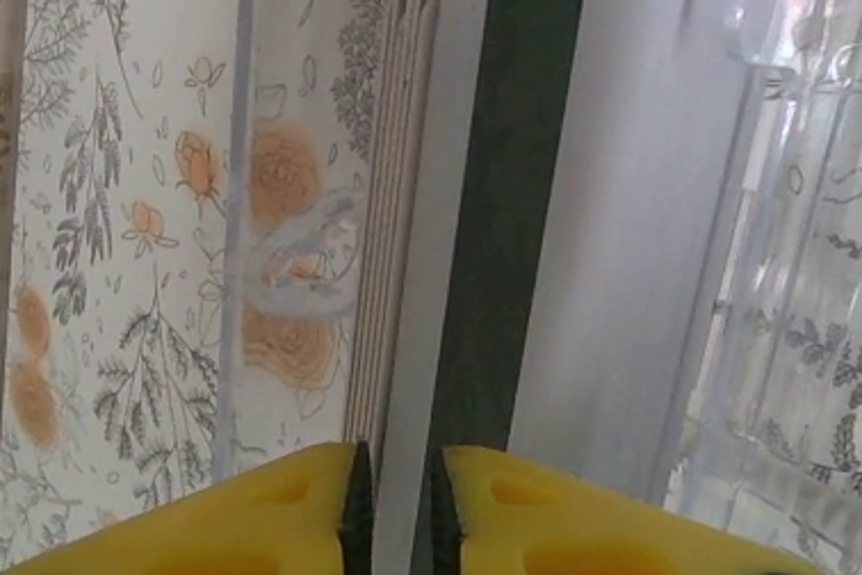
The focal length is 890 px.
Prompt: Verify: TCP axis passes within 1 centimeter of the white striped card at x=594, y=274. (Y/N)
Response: N

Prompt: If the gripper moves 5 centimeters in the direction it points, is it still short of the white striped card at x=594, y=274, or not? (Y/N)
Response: N

